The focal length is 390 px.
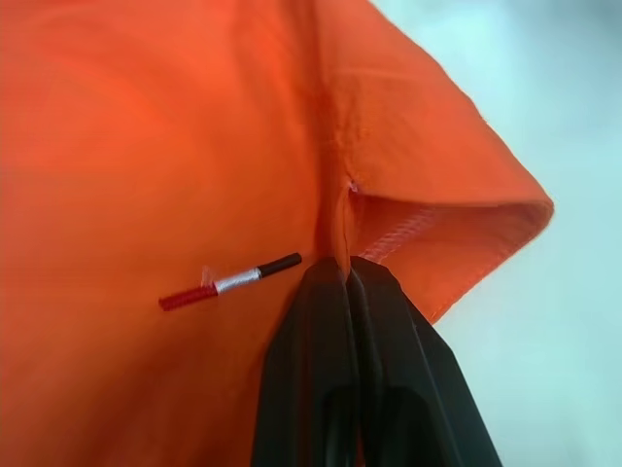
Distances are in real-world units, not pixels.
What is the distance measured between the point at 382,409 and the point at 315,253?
0.151 ft

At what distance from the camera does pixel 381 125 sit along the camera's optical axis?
0.317 feet

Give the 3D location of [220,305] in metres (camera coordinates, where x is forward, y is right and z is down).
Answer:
(0.090, -0.021, 0.016)

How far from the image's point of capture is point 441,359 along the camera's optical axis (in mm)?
64

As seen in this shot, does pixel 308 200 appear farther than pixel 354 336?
Yes

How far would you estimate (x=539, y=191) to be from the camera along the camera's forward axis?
9.7cm

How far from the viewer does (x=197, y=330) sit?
0.09 m

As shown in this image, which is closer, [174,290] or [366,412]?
[366,412]

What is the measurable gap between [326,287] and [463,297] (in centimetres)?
5.2

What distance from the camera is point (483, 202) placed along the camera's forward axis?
0.286 ft

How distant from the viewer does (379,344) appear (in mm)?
62

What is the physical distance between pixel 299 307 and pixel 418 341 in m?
0.02

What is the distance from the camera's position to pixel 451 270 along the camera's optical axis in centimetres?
9.7

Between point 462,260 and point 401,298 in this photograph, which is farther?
point 462,260

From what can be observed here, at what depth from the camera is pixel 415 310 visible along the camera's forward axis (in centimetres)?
7.3

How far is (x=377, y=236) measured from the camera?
0.319 feet

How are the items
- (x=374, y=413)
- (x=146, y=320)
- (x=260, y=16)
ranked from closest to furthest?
(x=374, y=413) < (x=146, y=320) < (x=260, y=16)

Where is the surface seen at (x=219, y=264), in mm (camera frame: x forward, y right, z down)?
(96, -23, 7)

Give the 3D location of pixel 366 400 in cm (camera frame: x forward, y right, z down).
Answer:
(6.0, 0.9, 2.6)

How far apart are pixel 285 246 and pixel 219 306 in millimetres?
22

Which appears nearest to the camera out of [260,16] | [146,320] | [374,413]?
[374,413]

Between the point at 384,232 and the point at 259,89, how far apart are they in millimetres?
64
